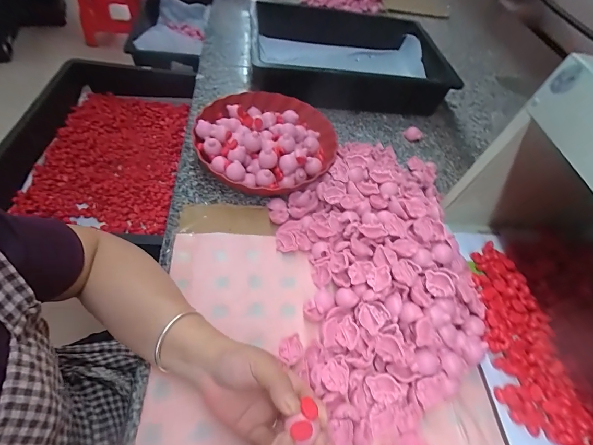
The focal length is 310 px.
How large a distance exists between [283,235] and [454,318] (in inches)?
9.63

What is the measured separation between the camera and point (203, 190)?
0.486 m

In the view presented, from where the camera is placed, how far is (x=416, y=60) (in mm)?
731

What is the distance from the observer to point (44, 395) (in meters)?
0.233

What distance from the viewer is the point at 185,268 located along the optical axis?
1.337 feet

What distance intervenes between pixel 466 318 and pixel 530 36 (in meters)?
1.141

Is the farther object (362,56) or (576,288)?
(362,56)

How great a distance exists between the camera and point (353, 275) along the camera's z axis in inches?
15.48

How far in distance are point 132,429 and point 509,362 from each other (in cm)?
43.0

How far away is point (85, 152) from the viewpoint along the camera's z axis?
2.501 ft

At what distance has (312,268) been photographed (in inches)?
16.62

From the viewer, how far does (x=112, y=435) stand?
1.227ft

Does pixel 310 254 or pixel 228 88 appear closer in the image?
pixel 310 254

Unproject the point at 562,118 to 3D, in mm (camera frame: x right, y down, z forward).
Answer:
(266, -104, 307)

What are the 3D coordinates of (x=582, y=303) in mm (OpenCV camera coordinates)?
(394, 111, 422)

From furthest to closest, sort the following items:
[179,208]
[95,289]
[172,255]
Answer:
[179,208]
[172,255]
[95,289]

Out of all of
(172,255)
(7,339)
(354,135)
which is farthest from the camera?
(354,135)

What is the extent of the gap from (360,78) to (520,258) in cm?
42.1

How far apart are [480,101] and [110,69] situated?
979 mm

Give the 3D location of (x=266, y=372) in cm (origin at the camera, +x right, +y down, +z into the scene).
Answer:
(-2.6, 13.2, 27.1)

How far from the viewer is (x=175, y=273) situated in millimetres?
401

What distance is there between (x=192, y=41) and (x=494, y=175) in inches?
41.47

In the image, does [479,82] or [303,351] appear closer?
[303,351]
